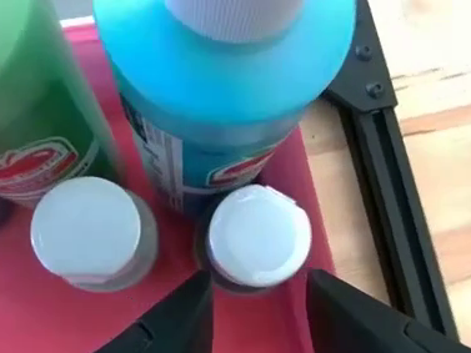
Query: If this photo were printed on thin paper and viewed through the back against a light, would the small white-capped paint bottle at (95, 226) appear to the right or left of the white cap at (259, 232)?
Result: right
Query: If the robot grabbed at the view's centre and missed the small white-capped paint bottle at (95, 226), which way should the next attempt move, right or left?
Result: left
